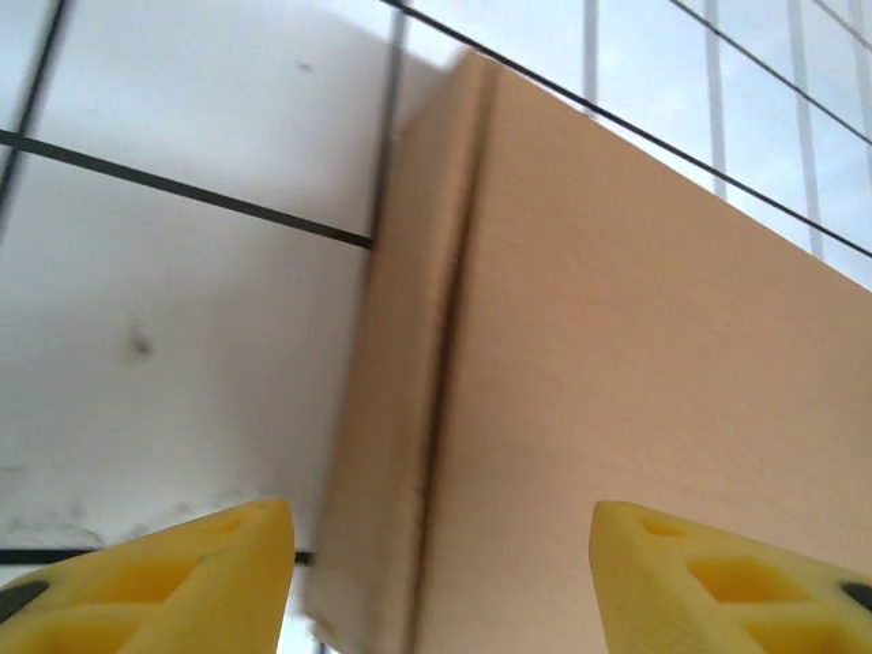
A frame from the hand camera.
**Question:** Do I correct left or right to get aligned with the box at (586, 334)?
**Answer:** Right

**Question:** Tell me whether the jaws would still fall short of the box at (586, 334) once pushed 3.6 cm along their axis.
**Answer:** Yes

